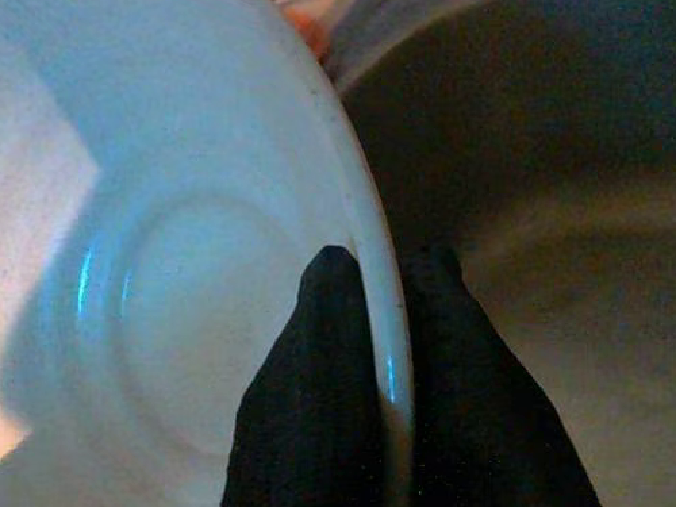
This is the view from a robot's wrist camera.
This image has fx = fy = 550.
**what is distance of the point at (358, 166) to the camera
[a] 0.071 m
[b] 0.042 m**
a

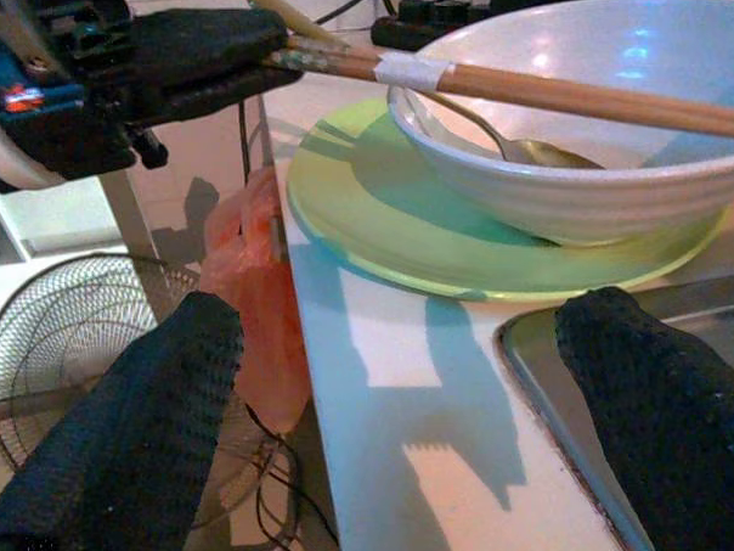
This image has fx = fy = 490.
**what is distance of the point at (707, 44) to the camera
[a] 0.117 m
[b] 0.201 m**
b

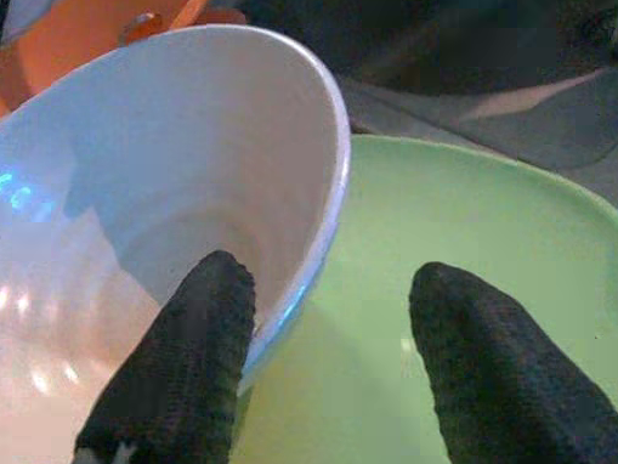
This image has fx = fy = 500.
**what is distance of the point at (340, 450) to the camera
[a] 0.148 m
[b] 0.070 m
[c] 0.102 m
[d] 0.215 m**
a

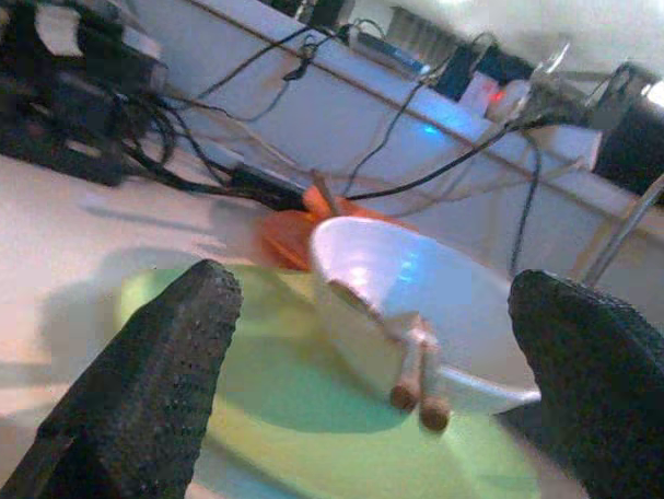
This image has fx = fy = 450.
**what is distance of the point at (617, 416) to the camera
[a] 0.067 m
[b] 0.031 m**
a

